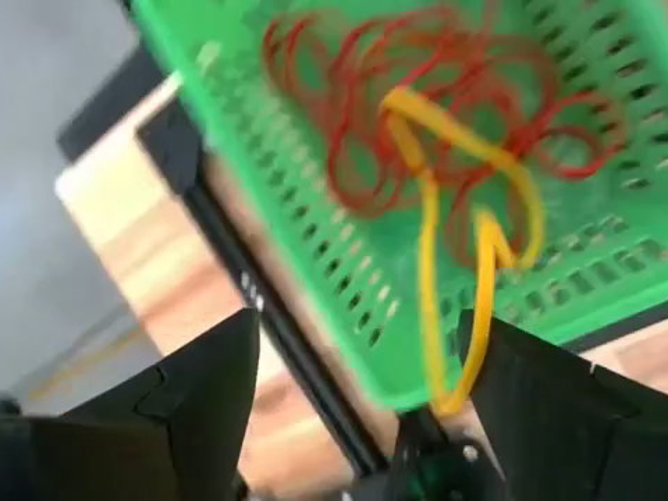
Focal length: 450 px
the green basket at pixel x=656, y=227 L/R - right
